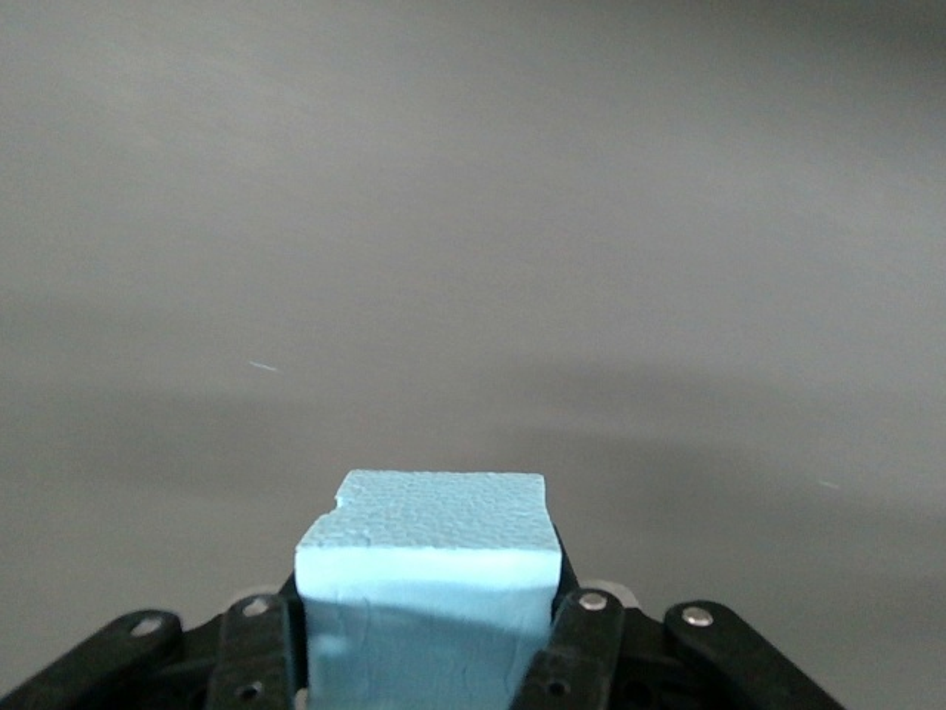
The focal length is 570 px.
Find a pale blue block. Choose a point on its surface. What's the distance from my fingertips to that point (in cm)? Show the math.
Where the fingertips would meet: pixel (441, 578), depth ≈ 16.4 cm
Pale blue block: pixel (429, 576), depth ≈ 12.1 cm
Forward = object depth − fingertip depth = 12.1 − 16.4 = -4.3 cm
Right of the fingertips ≈ 0.0 cm
Down from the fingertips ≈ -1.7 cm
Straight-line distance = √(forward² + right² + down²) = √((-4.3)² + 0.0² + (-1.7)²) = 4.6 cm
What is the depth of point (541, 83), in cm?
36.2
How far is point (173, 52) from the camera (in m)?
0.353
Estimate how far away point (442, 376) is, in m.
0.405
